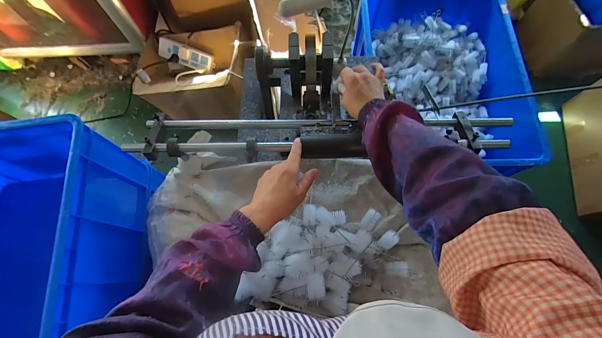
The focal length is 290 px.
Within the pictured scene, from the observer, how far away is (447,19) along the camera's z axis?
0.945 m

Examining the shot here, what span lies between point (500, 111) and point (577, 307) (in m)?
0.750

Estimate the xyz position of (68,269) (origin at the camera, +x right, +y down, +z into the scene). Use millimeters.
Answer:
(-382, 166, 478)

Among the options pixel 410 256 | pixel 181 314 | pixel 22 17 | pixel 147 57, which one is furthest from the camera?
pixel 22 17

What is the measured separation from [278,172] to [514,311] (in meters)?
0.299

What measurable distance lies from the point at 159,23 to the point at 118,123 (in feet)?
1.704

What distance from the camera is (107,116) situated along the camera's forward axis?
1419 mm

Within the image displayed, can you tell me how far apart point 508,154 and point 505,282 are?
62.5 cm

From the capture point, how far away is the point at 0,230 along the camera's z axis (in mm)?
729

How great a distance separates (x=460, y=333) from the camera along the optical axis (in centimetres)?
18.8

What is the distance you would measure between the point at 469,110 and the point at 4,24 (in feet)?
6.540

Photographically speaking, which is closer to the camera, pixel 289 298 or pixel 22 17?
pixel 289 298

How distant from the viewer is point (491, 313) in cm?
23.3

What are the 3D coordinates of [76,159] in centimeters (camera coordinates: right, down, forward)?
(-39.6, -1.8, 51.3)

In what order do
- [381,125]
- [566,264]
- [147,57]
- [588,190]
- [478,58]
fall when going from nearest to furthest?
[566,264], [381,125], [478,58], [588,190], [147,57]

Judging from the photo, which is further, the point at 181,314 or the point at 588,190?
the point at 588,190

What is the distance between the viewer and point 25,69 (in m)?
1.535

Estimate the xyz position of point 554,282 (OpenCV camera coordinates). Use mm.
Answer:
(176, 79, 202)

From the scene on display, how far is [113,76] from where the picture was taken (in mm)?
1485

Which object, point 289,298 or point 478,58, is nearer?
point 289,298

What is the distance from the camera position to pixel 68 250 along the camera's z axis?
18.89 inches

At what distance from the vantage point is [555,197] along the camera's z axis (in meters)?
1.171

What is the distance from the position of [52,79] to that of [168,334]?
5.888ft
